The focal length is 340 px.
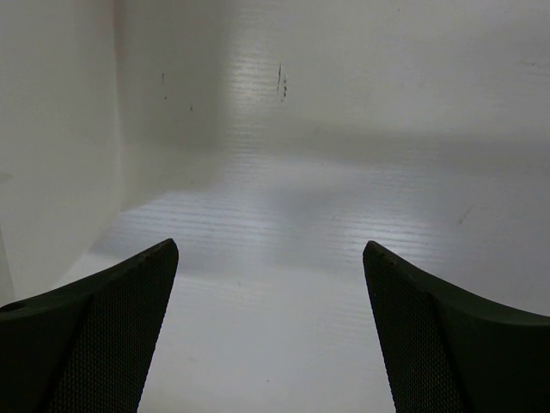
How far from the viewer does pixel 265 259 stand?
0.759 feet

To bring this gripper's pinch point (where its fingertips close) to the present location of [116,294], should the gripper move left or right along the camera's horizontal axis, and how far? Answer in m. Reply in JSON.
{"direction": "left", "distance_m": 0.041}

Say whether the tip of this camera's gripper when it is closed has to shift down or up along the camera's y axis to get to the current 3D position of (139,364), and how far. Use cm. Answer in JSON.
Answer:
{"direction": "down", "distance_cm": 3.4}

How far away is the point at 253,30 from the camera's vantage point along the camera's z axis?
0.18 metres

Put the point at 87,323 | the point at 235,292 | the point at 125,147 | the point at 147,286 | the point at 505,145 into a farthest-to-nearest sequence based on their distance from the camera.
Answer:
the point at 235,292 > the point at 125,147 > the point at 505,145 > the point at 147,286 > the point at 87,323

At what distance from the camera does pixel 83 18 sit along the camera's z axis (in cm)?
16.4

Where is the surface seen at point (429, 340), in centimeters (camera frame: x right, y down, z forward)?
(3.6, 3.4, 8.2)

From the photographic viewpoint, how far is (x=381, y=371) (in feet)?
0.82

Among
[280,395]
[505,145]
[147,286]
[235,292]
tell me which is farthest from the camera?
[280,395]

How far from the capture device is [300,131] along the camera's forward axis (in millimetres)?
197

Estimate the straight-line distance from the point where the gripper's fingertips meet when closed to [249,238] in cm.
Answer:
8.0

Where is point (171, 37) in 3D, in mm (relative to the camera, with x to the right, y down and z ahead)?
(-63, -94, 188)

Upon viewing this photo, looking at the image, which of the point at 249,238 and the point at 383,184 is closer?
the point at 383,184

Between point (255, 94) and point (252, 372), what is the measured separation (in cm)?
21.4

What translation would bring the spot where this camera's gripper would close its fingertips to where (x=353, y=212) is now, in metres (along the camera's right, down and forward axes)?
(0.050, -0.014, 0.060)

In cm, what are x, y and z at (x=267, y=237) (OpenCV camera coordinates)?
(-1.0, 2.2, 22.5)

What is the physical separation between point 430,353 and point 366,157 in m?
0.13

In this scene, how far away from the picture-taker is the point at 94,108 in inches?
7.28

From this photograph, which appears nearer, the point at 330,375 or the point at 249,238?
the point at 249,238

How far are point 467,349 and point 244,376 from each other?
9.67 inches

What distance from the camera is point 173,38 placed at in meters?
0.19

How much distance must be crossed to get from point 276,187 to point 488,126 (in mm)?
123

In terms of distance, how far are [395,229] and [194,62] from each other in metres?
0.15

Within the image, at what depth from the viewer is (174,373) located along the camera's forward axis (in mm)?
285

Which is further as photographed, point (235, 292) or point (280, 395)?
point (280, 395)

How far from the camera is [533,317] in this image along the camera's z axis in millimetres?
70

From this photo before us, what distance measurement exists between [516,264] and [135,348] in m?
0.21
